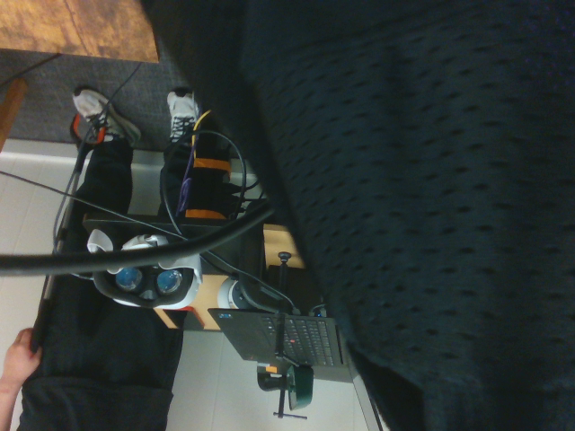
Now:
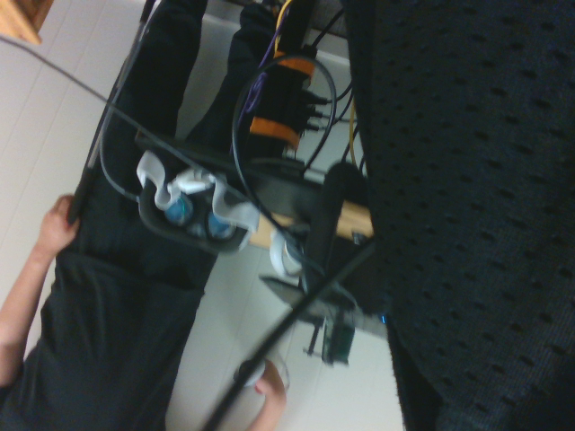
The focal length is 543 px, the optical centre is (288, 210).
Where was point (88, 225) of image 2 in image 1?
[50, 350]
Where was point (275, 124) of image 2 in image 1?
[205, 210]
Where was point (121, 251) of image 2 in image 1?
[85, 368]
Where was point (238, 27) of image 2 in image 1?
[163, 165]
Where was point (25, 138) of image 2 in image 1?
out of view
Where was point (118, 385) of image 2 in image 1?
out of view
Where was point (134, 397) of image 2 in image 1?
out of view
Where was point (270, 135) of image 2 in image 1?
[203, 219]
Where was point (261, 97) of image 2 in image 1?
[191, 193]
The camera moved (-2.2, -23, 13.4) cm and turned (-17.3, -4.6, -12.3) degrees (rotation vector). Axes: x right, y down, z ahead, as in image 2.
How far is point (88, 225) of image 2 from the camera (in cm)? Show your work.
In image 1: (50, 350)
Lens distortion: small
Without the rotation = (50, 350) rotated by (17.3, 4.6, 12.3) degrees = (98, 136)
Parallax in y = 136 - 225 = -89 px
Pixels from centre = 136 - 210 = -74 px
Depth = (focal length × move down - pixels from centre × move ahead) / parallax = (543 × (-23) - (-74) × 13.4) / (-89) = (-12489 - (-991.6)) / (-89) = -11497.4 / (-89) = 129.2 cm
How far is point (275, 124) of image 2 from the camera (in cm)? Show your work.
In image 1: (205, 210)
Lens distortion: small
Without the rotation = (205, 210) rotated by (17.3, 4.6, 12.3) degrees = (266, 29)
Parallax in y = 29 - 124 = -95 px
Pixels from centre = 29 - 210 = -181 px
Depth = (focal length × move down - pixels from centre × move ahead) / parallax = (543 × (-23) - (-181) × 13.4) / (-95) = (-12489 - (-2425.4)) / (-95) = -10063.6 / (-95) = 105.9 cm
